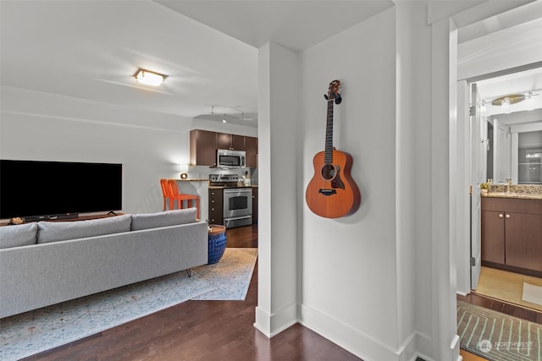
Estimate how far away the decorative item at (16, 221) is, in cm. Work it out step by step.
Opposite edges: (7, 223), (25, 221)
Real span ~ 23.8 cm
Span in the image = sqrt((25 - 7)**2 + (223 - 221)**2) = 18 px
Focal length ~ 250 px
Depth = focal length * real span / span in the image = 250 * 23.8 / 18 = 330.6 cm
